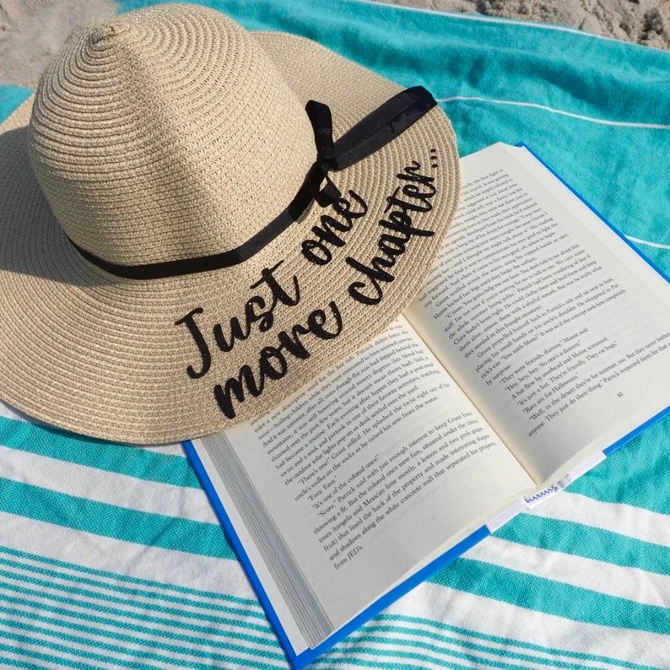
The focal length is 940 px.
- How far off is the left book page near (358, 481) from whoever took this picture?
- around 55.9 cm
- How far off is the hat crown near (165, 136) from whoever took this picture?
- around 53.8 cm
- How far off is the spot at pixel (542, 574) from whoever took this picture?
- around 57.6 cm
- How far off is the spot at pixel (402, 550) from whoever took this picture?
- around 53.7 cm
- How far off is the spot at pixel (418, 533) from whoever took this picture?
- around 53.9 cm
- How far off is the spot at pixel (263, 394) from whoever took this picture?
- around 58.5 cm
